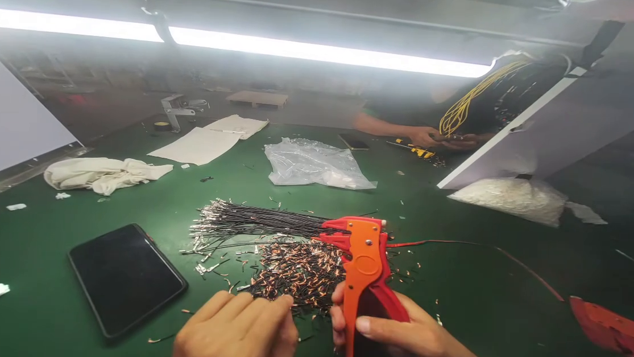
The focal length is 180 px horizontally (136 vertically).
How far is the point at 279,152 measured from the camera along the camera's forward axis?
464mm

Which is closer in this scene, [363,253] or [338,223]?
[363,253]

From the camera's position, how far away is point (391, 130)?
2.471 feet

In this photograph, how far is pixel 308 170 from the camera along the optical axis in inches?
16.83

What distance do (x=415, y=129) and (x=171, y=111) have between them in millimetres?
854

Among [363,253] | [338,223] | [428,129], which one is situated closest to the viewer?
[363,253]

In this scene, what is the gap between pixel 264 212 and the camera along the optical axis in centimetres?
32.9

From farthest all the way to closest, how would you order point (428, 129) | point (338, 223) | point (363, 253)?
point (428, 129) > point (338, 223) > point (363, 253)

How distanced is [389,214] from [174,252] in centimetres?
40.0

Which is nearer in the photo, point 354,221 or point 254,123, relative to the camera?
point 354,221

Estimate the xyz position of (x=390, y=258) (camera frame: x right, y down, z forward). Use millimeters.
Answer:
(118, 172, 304)

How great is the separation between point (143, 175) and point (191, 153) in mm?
157

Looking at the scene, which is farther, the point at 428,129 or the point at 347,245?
the point at 428,129

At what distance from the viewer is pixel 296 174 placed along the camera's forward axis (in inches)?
16.66

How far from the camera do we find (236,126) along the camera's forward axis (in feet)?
2.215

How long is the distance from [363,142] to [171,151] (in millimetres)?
658

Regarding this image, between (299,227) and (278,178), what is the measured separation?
6.38 inches

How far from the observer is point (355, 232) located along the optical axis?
20.6 cm

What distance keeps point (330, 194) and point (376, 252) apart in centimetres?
24.3

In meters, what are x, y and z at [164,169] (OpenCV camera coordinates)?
(-0.362, -0.029, 0.390)

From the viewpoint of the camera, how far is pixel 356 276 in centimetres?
18.9

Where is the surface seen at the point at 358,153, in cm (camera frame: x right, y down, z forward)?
(14.3, -11.9, 65.0)

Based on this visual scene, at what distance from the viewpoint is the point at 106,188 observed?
303 mm
